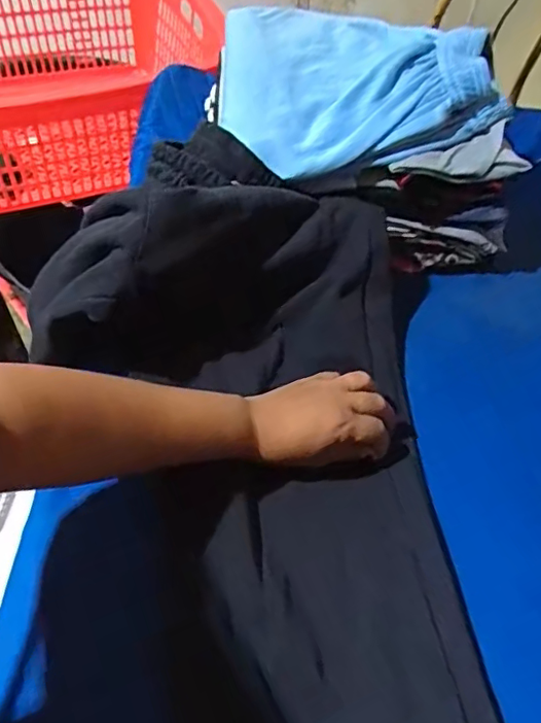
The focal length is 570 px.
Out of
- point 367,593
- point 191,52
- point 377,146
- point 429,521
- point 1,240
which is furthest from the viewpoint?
point 191,52

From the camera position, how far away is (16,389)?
333 mm

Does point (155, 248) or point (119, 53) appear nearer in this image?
point (155, 248)

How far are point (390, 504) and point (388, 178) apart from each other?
312 mm

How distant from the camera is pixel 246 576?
445 mm

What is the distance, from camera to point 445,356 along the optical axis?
0.58m

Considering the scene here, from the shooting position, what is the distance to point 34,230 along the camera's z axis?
96.0 centimetres

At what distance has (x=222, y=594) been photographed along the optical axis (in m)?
0.44

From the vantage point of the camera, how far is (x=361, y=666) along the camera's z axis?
41.6 centimetres

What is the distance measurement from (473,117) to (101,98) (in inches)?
19.43

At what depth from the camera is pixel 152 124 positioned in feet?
2.37

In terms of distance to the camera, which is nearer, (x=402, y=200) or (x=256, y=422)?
(x=256, y=422)

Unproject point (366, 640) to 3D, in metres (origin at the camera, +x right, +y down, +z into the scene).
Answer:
(0.070, 0.204, 0.423)

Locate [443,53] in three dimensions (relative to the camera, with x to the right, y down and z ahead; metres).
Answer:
(0.179, -0.318, 0.594)

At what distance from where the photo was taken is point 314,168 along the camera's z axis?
21.54 inches

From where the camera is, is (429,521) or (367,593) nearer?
(367,593)

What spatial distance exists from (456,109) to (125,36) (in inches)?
32.04

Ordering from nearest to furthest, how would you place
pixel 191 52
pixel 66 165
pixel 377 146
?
pixel 377 146
pixel 66 165
pixel 191 52

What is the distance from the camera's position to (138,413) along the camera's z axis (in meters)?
0.39

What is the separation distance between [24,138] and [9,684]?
68.0 cm

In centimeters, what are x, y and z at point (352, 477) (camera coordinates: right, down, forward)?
(7.0, 10.0, 49.7)

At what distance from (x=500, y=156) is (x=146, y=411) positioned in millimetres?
425

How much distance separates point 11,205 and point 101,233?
0.51 metres
